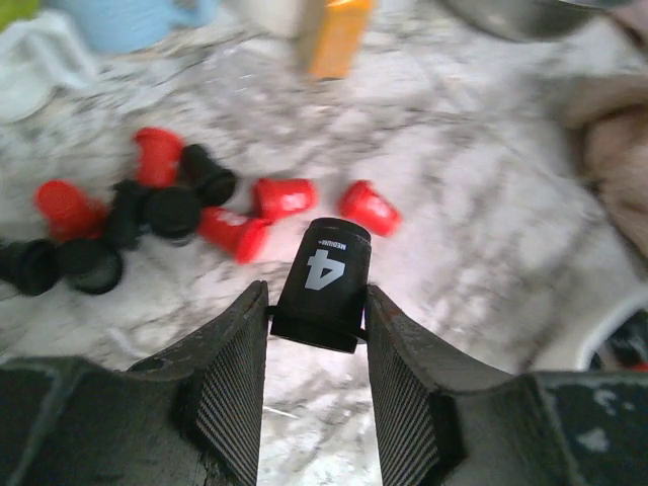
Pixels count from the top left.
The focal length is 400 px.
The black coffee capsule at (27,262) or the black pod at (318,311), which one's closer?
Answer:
black pod
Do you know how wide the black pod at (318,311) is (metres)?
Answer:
0.027
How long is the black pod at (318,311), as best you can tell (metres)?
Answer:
0.045
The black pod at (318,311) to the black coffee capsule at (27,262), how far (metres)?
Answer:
0.203
